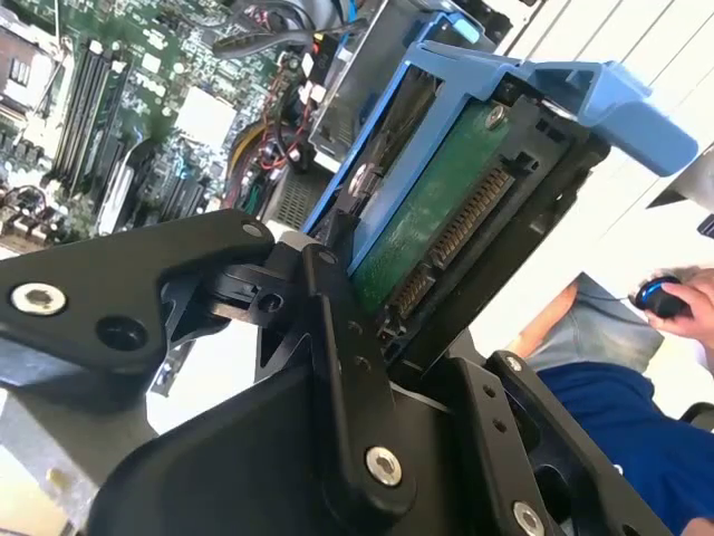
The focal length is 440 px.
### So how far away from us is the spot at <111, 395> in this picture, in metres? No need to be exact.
0.07 m.

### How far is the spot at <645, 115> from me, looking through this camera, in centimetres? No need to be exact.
7 cm.

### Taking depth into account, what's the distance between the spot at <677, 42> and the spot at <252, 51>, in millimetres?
393 mm.

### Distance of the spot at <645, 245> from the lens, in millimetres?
605 mm.

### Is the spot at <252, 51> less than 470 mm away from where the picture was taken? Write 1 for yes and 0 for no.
1

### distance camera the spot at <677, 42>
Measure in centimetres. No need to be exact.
39 cm.

